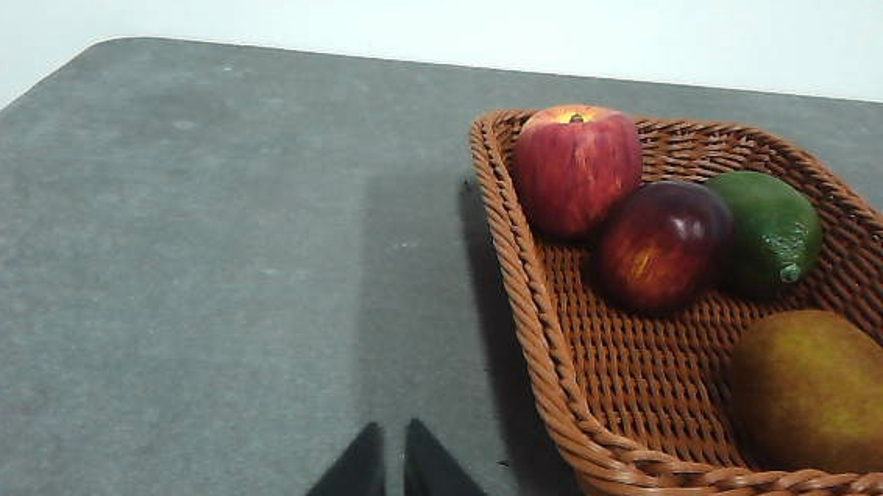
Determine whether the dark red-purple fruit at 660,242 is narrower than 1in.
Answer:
No.
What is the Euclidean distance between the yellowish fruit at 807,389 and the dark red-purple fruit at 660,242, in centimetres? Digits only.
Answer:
9.2
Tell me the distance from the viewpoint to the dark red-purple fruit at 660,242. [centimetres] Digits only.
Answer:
32.0
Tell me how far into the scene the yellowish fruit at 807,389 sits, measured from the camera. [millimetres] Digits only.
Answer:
249
